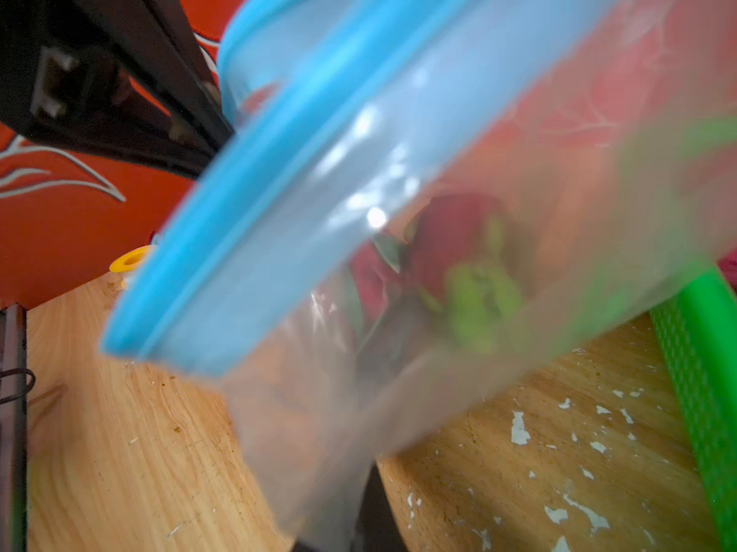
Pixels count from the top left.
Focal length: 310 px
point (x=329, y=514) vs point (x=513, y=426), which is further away point (x=513, y=426)
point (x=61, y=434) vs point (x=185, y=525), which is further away point (x=61, y=434)
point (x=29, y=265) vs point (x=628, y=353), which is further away point (x=29, y=265)
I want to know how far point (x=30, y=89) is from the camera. about 8.2 cm
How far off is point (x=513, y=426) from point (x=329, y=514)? about 16.0 cm
